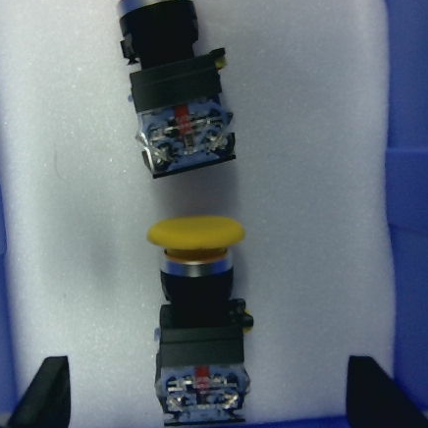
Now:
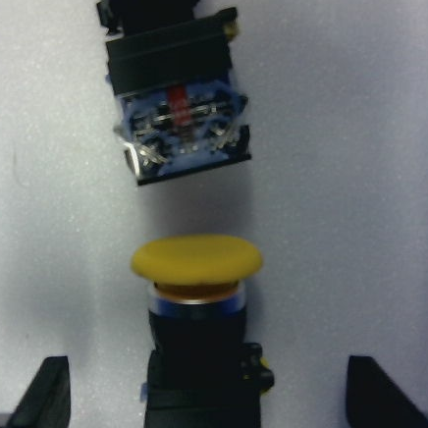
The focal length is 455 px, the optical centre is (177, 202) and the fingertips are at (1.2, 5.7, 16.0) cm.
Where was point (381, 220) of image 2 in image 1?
[337, 204]
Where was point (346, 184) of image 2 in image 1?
[309, 176]
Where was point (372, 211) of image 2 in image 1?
[330, 197]
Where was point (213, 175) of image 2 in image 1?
[208, 170]
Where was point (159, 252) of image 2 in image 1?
[167, 227]
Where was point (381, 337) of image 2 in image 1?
[337, 295]
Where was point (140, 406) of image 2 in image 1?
[153, 348]
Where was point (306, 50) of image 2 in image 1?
[279, 74]
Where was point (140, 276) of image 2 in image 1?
[154, 244]
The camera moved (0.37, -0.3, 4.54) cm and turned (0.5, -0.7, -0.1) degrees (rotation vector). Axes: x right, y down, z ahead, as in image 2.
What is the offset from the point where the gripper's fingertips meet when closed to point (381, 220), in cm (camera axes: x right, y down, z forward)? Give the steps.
Same point in image 1: (337, 204)
Lens distortion: small
With the camera's turn undone = (337, 204) rotated by (-0.5, 0.7, 0.1) degrees = (343, 208)
Shift in x = 343 - 381 = -38 px
Pixels from centre = 343 - 177 = 166 px
Depth = (focal length * move right - pixels from centre * move ahead) / shift = (455 * 0.37 - 166 * 4.54) / (-38) = (168.35 - 753.64) / (-38) = -585.29 / (-38) = 15.4 cm
Right of the camera = (x - centre x) * depth / focal length = (381 - 177) * 15.4 / 455 = 6.9 cm
Down from the camera = (y - centre y) * depth / focal length = (220 - 202) * 15.4 / 455 = 0.6 cm
Offset = (right, down, depth) - fingertips = (6.9, 0.6, 15.4) - (1.2, 5.7, 16.0) = (5.7, -5.1, -0.6) cm
Between the fingers? no
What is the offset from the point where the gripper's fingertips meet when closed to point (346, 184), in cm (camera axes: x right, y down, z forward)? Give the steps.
Same point in image 1: (309, 176)
Lens distortion: small
With the camera's turn undone = (309, 176) rotated by (-0.5, 0.7, 0.1) degrees = (315, 180)
Shift in x = 315 - 346 = -31 px
Pixels from centre = 315 - 177 = 138 px
Depth = (focal length * move right - pixels from centre * move ahead) / shift = (455 * 0.37 - 138 * 4.54) / (-31) = (168.35 - 626.52) / (-31) = -458.17 / (-31) = 14.8 cm
Right of the camera = (x - centre x) * depth / focal length = (346 - 177) * 14.8 / 455 = 5.5 cm
Down from the camera = (y - centre y) * depth / focal length = (184 - 202) * 14.8 / 455 = -0.6 cm
Offset = (right, down, depth) - fingertips = (5.5, -0.6, 14.8) - (1.2, 5.7, 16.0) = (4.3, -6.3, -1.2) cm
Between the fingers? no
